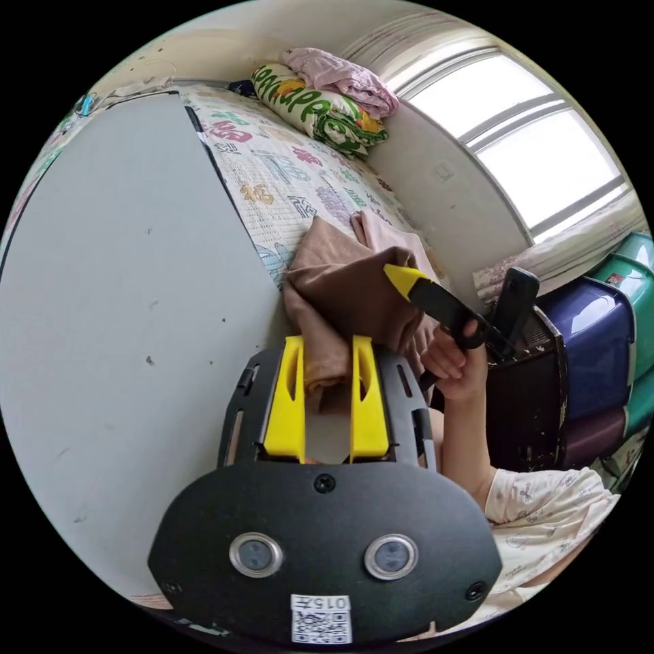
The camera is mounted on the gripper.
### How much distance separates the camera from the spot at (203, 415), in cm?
17.5 cm

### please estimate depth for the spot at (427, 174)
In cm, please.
114.7 cm

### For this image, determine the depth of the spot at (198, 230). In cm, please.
23.2 cm

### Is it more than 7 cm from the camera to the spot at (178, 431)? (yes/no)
yes

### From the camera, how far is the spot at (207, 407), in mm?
181 mm

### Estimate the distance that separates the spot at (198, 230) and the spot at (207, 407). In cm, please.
25.7 cm

